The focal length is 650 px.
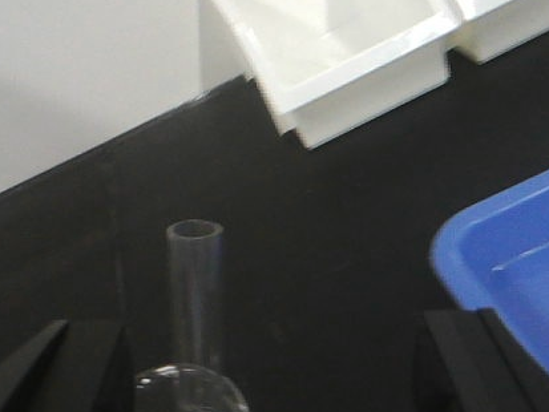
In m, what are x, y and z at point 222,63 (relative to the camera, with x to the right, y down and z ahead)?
(-0.057, -0.152, 0.698)

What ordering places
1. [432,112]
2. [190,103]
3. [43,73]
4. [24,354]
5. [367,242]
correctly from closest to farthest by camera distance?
[24,354], [367,242], [432,112], [43,73], [190,103]

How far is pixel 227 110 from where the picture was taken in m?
0.674

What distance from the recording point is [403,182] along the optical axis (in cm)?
47.0

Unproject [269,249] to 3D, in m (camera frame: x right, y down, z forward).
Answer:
(-0.005, 0.032, 0.475)

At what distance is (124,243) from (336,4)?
0.324 meters

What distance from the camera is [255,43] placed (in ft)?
1.648

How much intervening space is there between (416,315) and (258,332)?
0.101 metres

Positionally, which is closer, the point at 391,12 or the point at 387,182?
the point at 387,182

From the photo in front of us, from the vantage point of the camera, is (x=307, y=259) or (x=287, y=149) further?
(x=287, y=149)

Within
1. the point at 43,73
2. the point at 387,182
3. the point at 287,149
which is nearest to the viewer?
the point at 387,182

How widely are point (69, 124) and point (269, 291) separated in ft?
1.186

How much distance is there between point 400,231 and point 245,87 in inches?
12.61

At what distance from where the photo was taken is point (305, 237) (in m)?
0.468

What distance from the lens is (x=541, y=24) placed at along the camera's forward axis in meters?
0.529

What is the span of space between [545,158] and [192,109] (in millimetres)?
395

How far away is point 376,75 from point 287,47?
0.213 metres

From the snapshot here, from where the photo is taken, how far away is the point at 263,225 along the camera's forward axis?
0.499 meters

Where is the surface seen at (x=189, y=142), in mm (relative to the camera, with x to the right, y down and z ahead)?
(-86, -62, 652)

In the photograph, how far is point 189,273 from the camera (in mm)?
229

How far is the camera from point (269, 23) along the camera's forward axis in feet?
2.215

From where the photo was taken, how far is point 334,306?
0.407 meters

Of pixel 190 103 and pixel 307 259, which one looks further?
pixel 190 103
